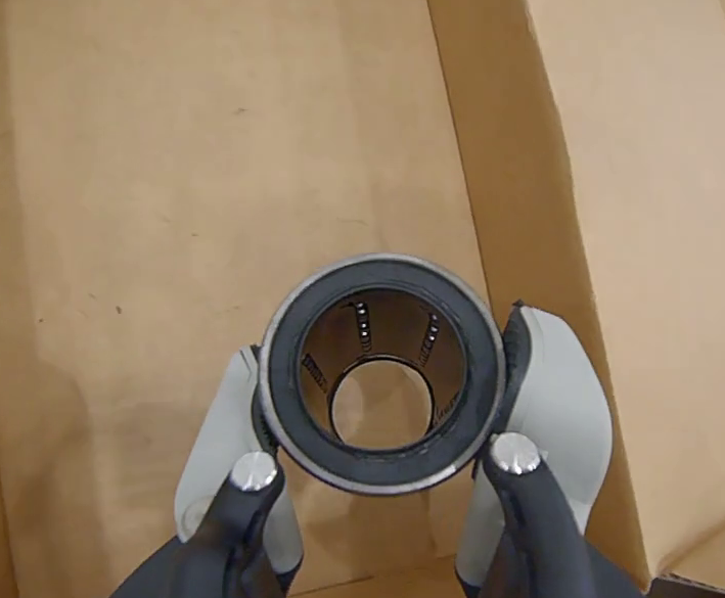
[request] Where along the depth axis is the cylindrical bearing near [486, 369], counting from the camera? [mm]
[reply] Estimated at 104 mm.
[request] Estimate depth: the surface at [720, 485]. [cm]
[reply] Approximately 16 cm.
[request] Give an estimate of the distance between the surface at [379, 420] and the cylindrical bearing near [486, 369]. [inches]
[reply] Best guess: 4 in.
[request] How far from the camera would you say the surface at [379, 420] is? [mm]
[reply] The camera is 199 mm from the surface at [379, 420].
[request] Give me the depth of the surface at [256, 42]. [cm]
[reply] 23 cm, roughly.
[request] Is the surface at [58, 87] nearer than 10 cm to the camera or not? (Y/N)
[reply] N
